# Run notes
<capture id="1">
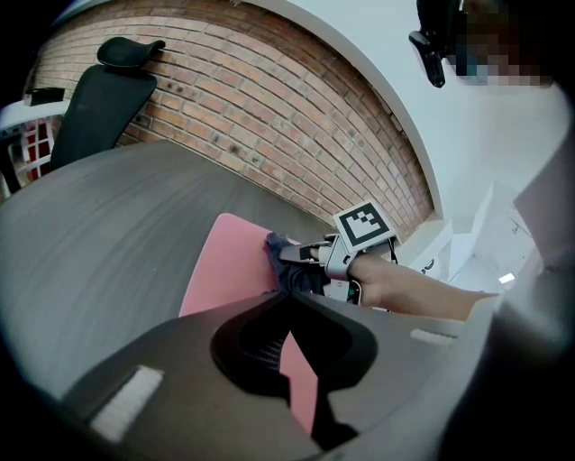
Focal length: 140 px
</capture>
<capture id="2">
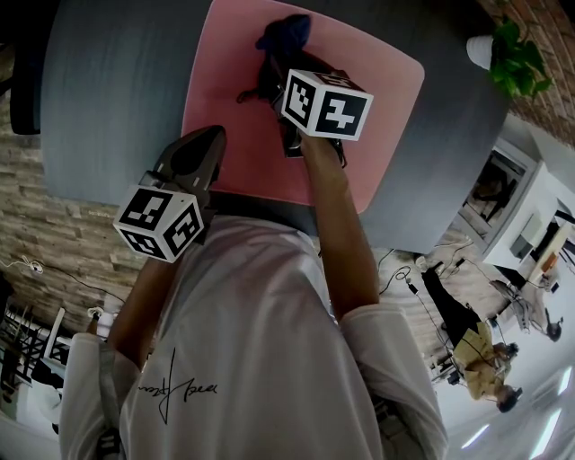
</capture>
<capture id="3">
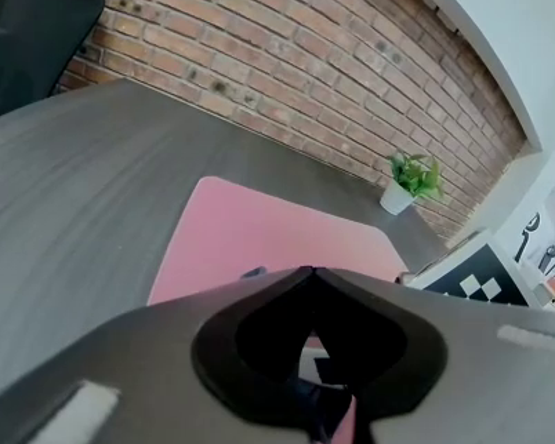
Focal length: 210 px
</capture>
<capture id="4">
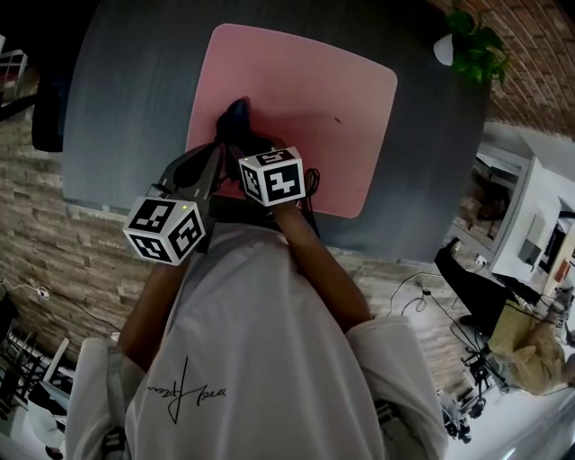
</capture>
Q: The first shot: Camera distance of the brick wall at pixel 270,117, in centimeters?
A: Approximately 43.7cm.
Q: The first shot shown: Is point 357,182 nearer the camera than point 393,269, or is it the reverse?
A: That's point 393,269.
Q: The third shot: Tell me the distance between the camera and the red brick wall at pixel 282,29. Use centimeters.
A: The depth is 41.8cm.
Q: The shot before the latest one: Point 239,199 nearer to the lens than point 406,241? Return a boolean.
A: true
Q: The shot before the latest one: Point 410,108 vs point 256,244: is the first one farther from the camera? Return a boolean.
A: true
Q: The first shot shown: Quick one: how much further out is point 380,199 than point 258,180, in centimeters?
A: Point 380,199 is farther by 15.5cm.
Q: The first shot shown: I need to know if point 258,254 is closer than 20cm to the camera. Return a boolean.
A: false
